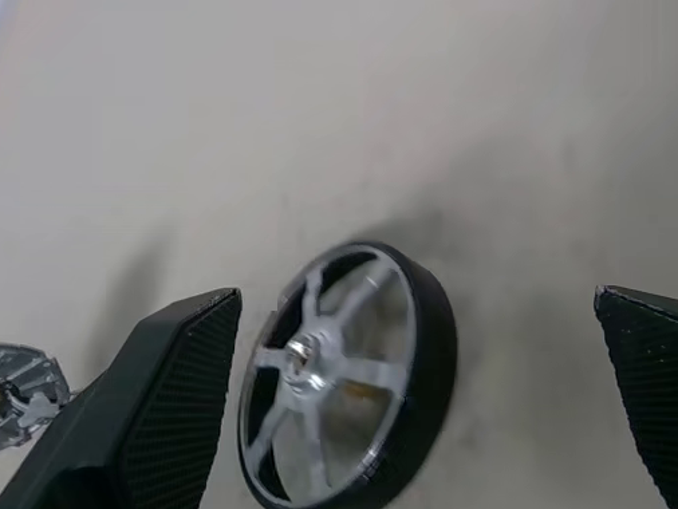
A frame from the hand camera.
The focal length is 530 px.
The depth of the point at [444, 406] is 0.14 meters.
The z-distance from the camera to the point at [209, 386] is 0.09 meters.
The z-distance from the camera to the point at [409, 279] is 0.14 meters.
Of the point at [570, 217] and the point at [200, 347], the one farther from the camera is the point at [570, 217].
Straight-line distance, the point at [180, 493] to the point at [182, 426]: 0.01 meters.
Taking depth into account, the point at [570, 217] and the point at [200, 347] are 0.10 meters apart.
